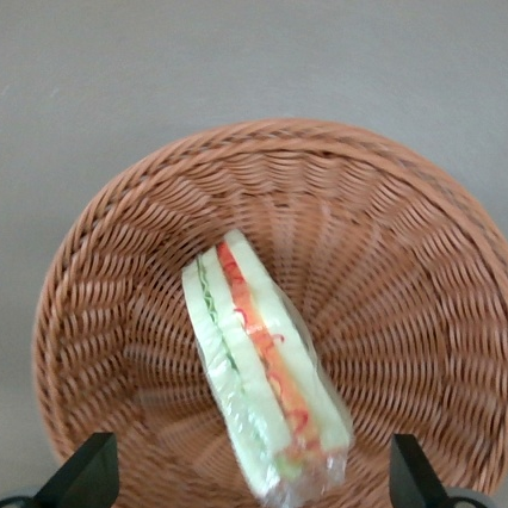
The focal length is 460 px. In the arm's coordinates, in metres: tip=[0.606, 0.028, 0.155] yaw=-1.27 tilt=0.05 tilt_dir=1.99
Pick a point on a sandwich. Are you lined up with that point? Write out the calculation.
Sandwich: at (264, 370)
Where the gripper would land: (270, 386)
Offset right in the picture ~ -0.003 m
Offset up in the picture ~ 0.005 m
Picture right, in the arm's axes = (cos(yaw), sin(yaw)) = (cos(-1.27), sin(-1.27)) = (0.296, -0.955)
Picture up, in the arm's axes = (-sin(yaw), cos(yaw)) = (0.955, 0.296)
Move = offset right * picture right + offset up * picture up = -0.003 * (0.296, -0.955) + 0.005 * (0.955, 0.296) = (0.004, 0.004) m
New position = tip + move = (0.606, 0.028) + (0.004, 0.004) = (0.610, 0.032) m
Length of the move = sqrt(0.004**2 + 0.004**2) = 0.006 m
Lined up (within 0.02 m)? 0.006 < 0.02, so yes
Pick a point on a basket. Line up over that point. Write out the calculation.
Basket: at (444, 298)
Where the gripper would land: (270, 386)
Offset right in the picture ~ 0.103 m
Offset up in the picture ~ 0.026 m
Picture right, in the arm's axes = (cos(yaw), sin(yaw)) = (cos(-1.27), sin(-1.27)) = (0.296, -0.955)
Picture up, in the arm's axes = (-sin(yaw), cos(yaw)) = (0.955, 0.296)
Move = offset right * picture right + offset up * picture up = 0.103 * (0.296, -0.955) + 0.026 * (0.955, 0.296) = (0.055, -0.091) m
New position = tip + move = (0.606, 0.028) + (0.055, -0.091) = (0.661, -0.063) m
Length of the move = sqrt(0.055**2 + (-0.091)**2) = 0.106 m
Lined up before the move (within 0.02 m)? 0.106 >= 0.02, so no
